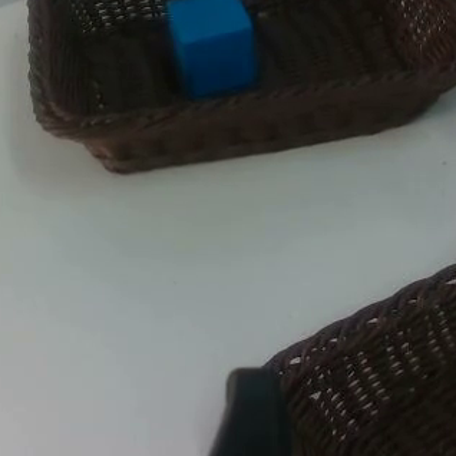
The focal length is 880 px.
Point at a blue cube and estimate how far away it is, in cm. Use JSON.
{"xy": [210, 20], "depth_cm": 59.1}
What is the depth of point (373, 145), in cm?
59.5
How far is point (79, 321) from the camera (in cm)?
52.4
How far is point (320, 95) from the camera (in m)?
0.537
